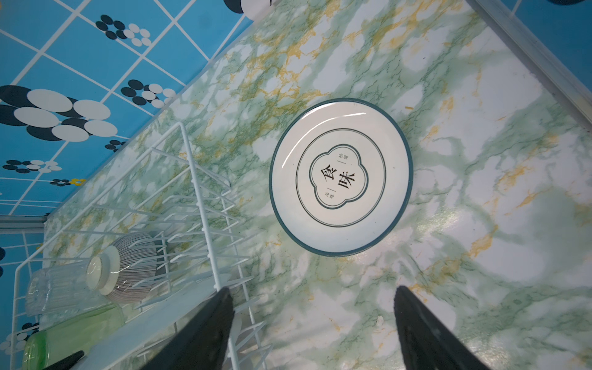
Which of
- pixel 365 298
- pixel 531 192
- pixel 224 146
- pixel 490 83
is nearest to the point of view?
pixel 365 298

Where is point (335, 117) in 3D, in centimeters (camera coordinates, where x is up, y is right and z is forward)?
(7.4, 2.8, 26.4)

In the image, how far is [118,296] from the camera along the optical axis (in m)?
0.323

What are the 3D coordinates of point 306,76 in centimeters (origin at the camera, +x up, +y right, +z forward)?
(14.9, -0.9, 31.6)

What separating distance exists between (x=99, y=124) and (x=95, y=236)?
0.251 meters

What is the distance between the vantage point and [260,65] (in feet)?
1.184

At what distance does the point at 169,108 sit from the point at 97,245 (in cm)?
35.4

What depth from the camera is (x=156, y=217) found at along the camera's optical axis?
41.4cm

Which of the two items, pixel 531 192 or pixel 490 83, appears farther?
pixel 490 83

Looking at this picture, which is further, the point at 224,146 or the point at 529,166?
the point at 224,146

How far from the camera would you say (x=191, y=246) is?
1.184ft

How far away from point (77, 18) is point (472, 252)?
0.624 meters

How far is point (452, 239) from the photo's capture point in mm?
211

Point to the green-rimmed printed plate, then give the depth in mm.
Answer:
(341, 176), 253 mm

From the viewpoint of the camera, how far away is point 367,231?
225 mm

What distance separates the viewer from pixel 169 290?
1.210 feet

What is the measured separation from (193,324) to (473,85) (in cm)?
30.0

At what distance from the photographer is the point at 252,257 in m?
0.305
